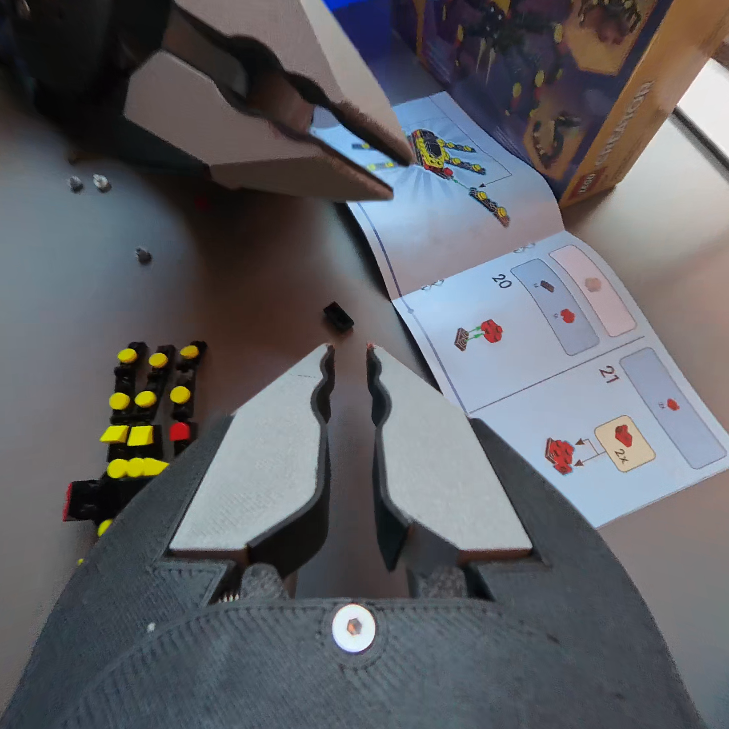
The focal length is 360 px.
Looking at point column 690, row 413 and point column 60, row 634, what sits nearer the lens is point column 60, row 634.
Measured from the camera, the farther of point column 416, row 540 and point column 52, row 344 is point column 52, row 344.
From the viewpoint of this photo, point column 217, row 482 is 74 mm away.
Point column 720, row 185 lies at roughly 210 mm from the camera.
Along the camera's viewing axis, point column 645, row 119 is 172 mm out.
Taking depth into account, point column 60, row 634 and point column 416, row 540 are 58 mm apart.
